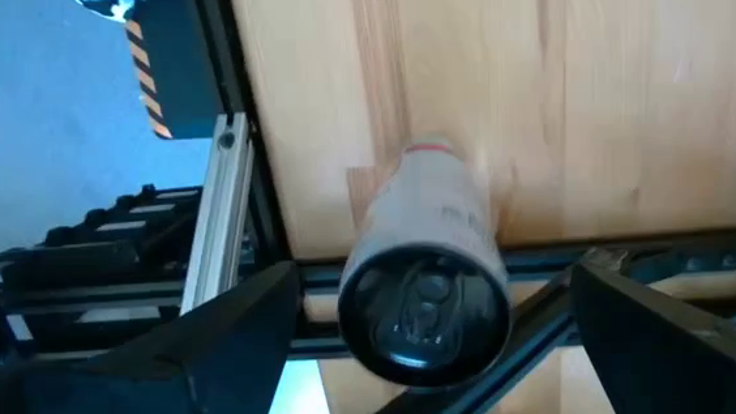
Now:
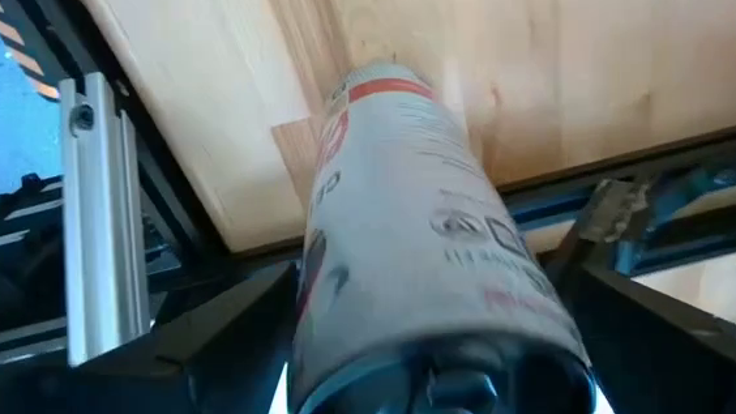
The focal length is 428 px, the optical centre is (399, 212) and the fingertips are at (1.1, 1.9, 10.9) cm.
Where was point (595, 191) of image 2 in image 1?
[583, 255]
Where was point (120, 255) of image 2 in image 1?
[229, 238]
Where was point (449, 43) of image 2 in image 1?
[482, 130]
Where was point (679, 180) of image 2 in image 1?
[655, 258]
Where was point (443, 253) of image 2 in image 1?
[439, 217]
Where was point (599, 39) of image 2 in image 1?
[596, 142]
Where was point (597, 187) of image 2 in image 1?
[585, 253]
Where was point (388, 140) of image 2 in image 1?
[426, 170]
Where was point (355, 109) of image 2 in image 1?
[408, 155]
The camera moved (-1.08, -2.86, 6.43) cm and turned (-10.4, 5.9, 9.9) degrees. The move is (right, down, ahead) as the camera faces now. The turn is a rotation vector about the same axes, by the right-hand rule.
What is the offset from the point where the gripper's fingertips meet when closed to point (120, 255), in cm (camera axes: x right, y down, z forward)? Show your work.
In image 1: (229, 238)
Lens distortion: small
Corrected for the turn = (229, 238) rotated by (10.4, -5.9, -9.9) degrees = (177, 194)
Shift in y = 194 − 255 = -61 px
Pixels from centre = 194 − 212 = -18 px
Depth = (focal length × move down − pixels from centre × move ahead) / shift = (428 × (-2.86) − (-18) × 6.43) / (-61) = (-1224.08 − (-115.74)) / (-61) = -1108.34 / (-61) = 18.2 cm
Right of the camera ≈ -12.0 cm
Down from the camera ≈ 1.8 cm
Offset = (right, down, depth) − fingertips = (-12.0, 1.8, 18.2) − (1.1, 1.9, 10.9) = (-13.1, -0.1, 7.3) cm
Between the fingers? no
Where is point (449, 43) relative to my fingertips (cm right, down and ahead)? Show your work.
In image 1: (482, 130)
Lens distortion: small
Corrected for the turn = (482, 130) rotated by (10.4, -5.9, -9.9) degrees = (418, 38)
Shift in x = 418 − 449 = -31 px
Pixels from centre = 418 − 399 = 19 px
Depth = (focal length × move right − pixels from centre × move ahead) / shift = (428 × (-1.08) − 19 × 6.43) / (-31) = (-462.24 − 122.17) / (-31) = -584.41 / (-31) = 18.9 cm
Right of the camera = (x − centre x) × depth / focal length = (449 − 399) × 18.9 / 428 = 2.2 cm
Down from the camera = (y − centre y) × depth / focal length = (43 − 212) × 18.9 / 428 = -7.5 cm
Offset = (right, down, depth) − fingertips = (2.2, -7.5, 18.9) − (1.1, 1.9, 10.9) = (1.1, -9.4, 8.0) cm
Between the fingers? no
